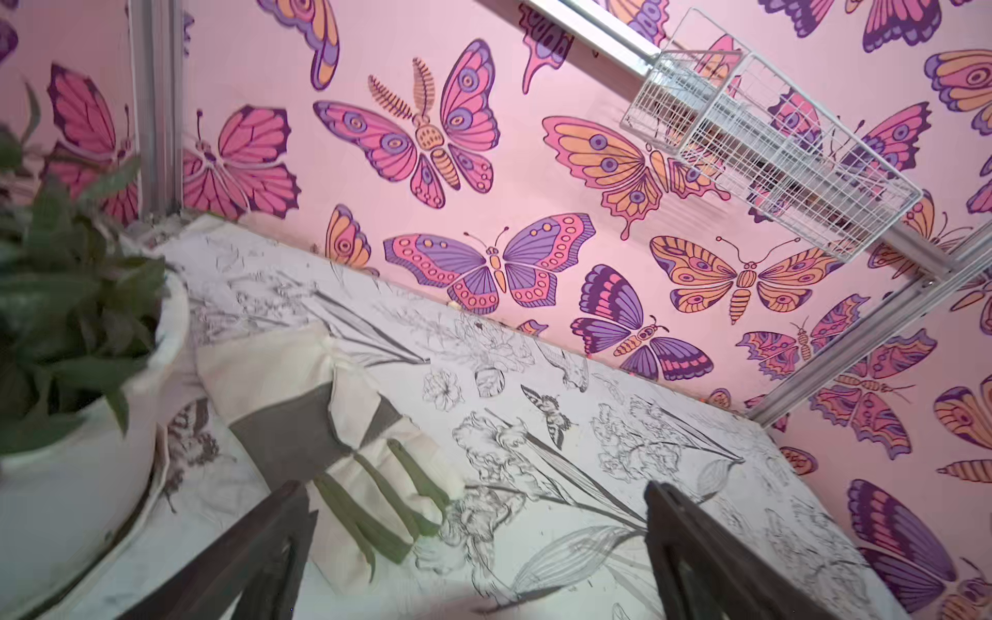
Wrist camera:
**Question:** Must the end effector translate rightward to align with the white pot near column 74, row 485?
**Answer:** no

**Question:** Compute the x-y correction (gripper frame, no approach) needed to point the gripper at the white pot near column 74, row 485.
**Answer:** 7.4 inches left, then 2.2 inches down

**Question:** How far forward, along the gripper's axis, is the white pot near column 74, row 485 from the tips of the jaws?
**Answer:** approx. 1.8 inches

